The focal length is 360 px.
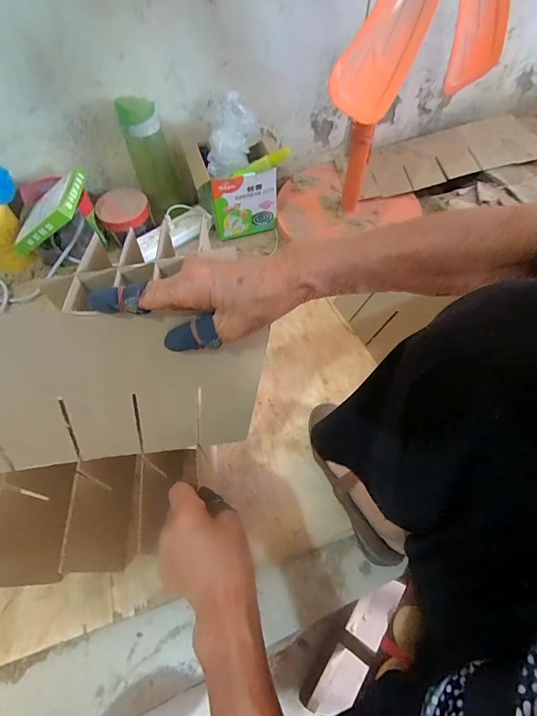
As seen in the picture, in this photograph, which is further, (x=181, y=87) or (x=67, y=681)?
(x=181, y=87)

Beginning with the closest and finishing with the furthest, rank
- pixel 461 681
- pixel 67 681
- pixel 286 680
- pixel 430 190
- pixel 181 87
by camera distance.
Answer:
pixel 461 681 < pixel 67 681 < pixel 286 680 < pixel 181 87 < pixel 430 190

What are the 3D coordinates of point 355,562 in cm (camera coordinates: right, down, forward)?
(12.1, 28.3, 48.5)

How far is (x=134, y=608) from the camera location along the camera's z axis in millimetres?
458

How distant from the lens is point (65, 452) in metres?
0.359

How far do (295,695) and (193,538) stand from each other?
529mm

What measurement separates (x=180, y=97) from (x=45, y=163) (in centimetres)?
30.5

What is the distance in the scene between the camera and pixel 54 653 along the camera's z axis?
1.472ft

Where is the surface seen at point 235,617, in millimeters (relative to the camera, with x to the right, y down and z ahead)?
(-24, 196, 266)

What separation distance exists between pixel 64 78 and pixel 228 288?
2.129 ft

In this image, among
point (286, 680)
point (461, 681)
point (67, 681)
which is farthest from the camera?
point (286, 680)

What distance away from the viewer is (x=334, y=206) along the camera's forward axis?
2.602 ft

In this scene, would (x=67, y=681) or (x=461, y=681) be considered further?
(x=67, y=681)

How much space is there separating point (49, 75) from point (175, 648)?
89.7cm

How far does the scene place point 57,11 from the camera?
56.9 centimetres

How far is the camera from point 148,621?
0.462 meters

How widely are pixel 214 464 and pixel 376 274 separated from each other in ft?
1.230

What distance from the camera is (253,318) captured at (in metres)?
0.264

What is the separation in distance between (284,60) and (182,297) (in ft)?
2.280

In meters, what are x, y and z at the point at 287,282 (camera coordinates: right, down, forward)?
(0.014, -0.055, 0.264)

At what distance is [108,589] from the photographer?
469mm

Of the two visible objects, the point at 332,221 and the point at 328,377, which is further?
the point at 332,221

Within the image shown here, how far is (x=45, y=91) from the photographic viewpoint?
2.107 feet
